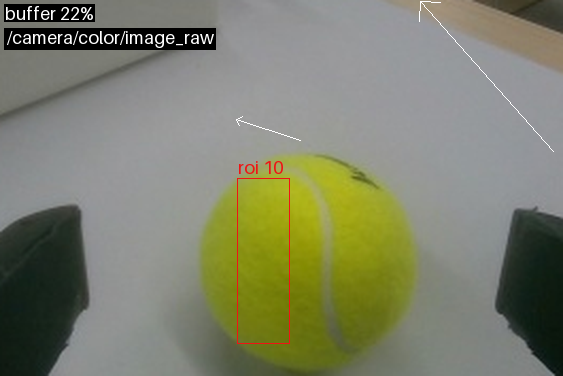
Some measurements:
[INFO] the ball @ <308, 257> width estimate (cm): 6.1
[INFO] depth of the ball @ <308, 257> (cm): 11.7
